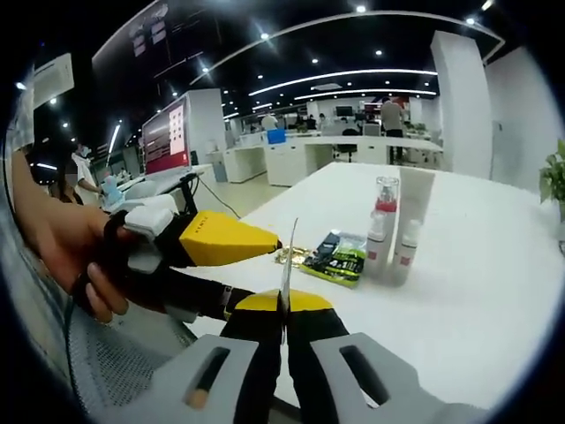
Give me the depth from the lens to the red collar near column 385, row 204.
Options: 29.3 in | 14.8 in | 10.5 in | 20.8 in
10.5 in
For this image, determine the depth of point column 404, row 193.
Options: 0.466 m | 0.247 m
0.247 m
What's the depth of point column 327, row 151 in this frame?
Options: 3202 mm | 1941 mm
3202 mm
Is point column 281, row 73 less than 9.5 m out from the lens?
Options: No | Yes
Yes
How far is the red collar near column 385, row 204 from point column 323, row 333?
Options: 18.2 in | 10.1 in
10.1 in
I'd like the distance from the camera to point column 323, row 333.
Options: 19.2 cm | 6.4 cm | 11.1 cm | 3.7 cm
6.4 cm
